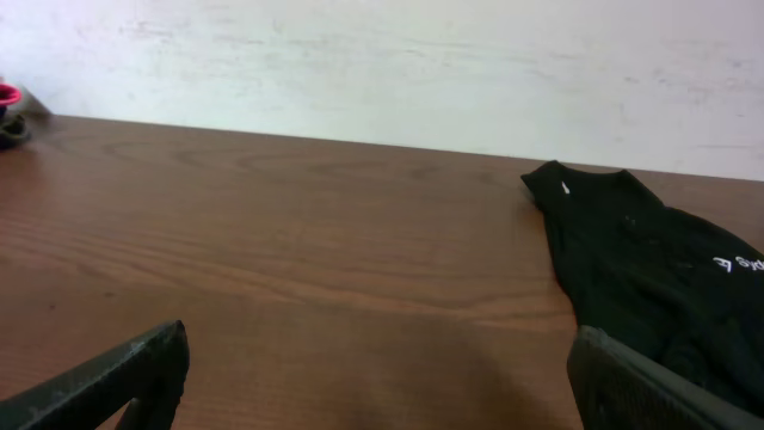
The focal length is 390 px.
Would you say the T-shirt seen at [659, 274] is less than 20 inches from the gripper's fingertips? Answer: yes
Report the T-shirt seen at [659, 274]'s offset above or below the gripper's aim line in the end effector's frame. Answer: down: 4.8 inches
